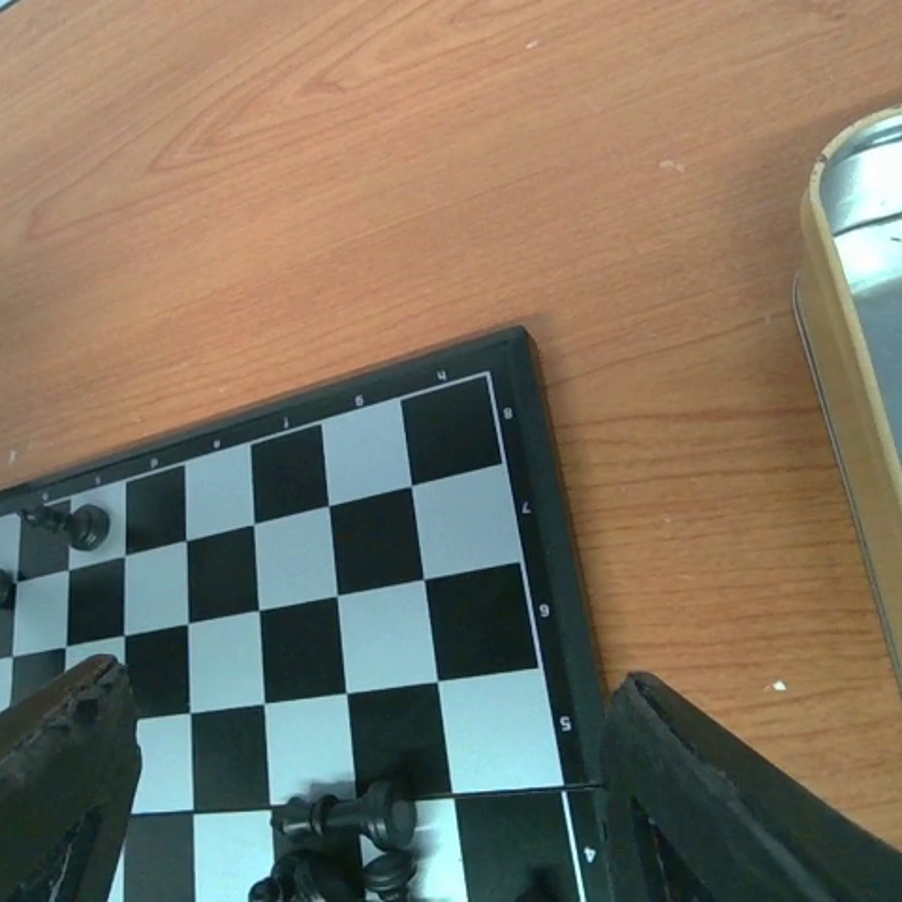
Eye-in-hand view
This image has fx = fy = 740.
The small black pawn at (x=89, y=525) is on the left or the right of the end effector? Going by the photo, left.
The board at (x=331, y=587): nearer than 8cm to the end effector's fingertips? No
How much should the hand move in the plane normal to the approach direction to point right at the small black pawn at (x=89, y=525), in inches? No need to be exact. You'd move 5in left and 4in down.
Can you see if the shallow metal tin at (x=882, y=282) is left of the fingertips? No
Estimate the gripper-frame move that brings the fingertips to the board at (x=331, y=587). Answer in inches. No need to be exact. Go 1in left, 3in down and 5in forward.
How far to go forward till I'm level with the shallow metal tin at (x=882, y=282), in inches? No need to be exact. It's 6in.
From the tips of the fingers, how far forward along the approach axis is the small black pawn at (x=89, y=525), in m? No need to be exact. Roughly 0.18m.
